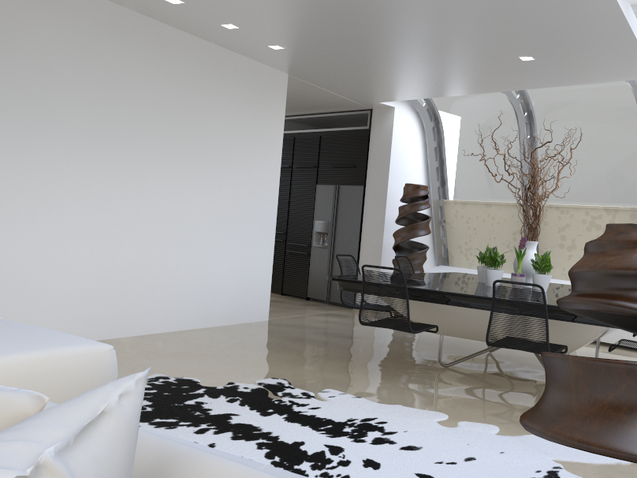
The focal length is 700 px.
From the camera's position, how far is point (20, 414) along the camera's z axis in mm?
923

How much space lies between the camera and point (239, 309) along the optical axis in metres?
7.81

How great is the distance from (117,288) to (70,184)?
104 cm

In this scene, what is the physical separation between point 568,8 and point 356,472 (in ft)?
12.2

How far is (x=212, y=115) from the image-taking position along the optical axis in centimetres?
720

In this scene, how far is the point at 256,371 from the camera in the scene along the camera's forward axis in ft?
17.8

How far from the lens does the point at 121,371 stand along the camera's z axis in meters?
5.03

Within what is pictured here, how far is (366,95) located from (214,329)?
12.2 feet

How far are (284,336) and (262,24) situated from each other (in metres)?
3.05

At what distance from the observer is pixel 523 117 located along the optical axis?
911cm

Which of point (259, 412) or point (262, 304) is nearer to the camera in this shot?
point (259, 412)

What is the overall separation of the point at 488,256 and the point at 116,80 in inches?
142

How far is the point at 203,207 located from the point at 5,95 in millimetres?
2360

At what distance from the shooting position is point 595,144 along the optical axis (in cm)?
870

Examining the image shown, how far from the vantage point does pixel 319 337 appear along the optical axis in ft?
24.1

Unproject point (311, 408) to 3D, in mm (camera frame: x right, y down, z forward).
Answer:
(-42, 1074, 4386)

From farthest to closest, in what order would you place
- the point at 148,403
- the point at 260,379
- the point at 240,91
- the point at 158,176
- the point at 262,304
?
the point at 262,304 → the point at 240,91 → the point at 158,176 → the point at 260,379 → the point at 148,403

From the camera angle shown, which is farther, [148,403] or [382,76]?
[382,76]

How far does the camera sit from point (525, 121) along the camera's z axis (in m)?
9.14

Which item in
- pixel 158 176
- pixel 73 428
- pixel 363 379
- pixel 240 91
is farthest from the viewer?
pixel 240 91

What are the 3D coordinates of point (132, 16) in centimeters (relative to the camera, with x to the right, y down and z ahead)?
(-162, -195, 623)

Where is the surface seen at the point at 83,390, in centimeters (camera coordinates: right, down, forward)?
(-53, 34, 158)
